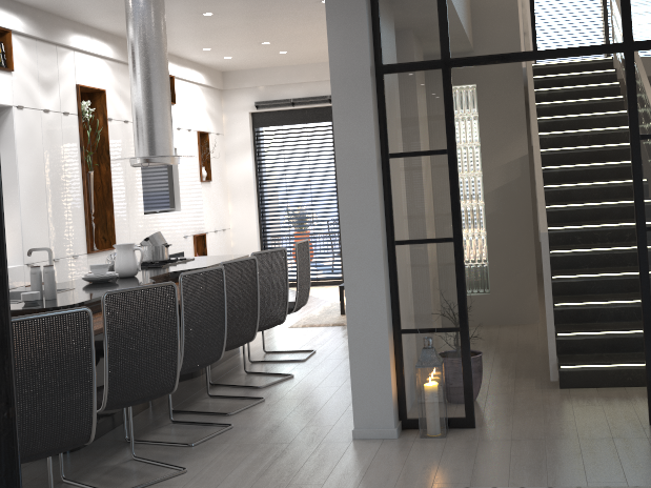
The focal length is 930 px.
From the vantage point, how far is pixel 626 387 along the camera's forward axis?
20.4 ft

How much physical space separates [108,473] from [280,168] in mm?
9648

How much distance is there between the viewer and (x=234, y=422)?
6066mm

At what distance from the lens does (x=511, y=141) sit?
9.08m

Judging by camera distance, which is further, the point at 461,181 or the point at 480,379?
the point at 461,181

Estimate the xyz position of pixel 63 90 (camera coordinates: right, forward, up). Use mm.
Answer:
(-2629, 9344, 1538)

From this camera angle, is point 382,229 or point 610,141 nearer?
point 382,229

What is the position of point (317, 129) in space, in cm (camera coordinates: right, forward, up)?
(-13, 1429, 176)

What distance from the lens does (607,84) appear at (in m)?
9.73

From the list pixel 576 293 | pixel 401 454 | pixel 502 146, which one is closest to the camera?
pixel 401 454

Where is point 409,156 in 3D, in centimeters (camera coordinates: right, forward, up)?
(50, 545, 52)

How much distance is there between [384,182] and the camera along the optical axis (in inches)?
216

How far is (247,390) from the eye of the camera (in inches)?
276

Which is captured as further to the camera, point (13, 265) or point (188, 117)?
point (188, 117)

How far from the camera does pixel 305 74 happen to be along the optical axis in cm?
1382

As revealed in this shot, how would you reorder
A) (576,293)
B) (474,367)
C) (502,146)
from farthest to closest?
1. (502,146)
2. (576,293)
3. (474,367)

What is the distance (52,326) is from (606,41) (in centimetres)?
334

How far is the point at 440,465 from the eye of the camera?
483cm

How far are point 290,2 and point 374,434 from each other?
206 inches

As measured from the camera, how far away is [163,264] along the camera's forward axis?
8213 millimetres

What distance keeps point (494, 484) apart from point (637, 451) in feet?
2.84

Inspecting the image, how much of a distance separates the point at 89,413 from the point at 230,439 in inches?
66.7

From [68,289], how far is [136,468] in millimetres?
1661
